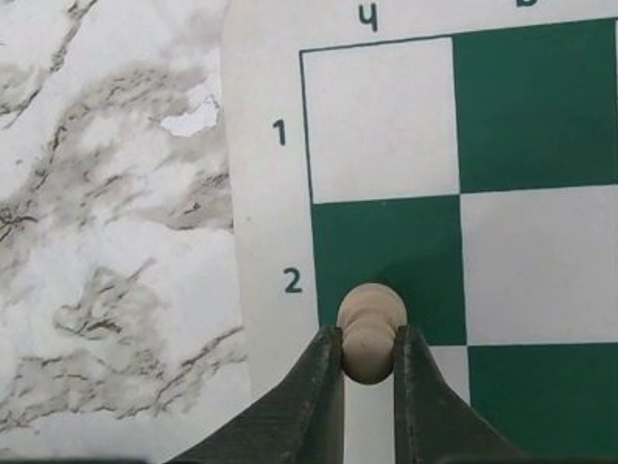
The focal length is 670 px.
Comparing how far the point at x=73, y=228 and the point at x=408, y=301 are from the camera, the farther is the point at x=73, y=228.
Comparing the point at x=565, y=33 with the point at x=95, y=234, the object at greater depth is the point at x=95, y=234.
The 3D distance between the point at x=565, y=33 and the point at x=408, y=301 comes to 2.9 inches.
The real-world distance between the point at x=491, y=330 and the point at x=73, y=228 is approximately 4.6 inches.
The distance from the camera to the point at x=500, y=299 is 6.2 inches.
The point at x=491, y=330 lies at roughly 6.3 inches from the camera.
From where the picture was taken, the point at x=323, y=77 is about 6.6 inches away.
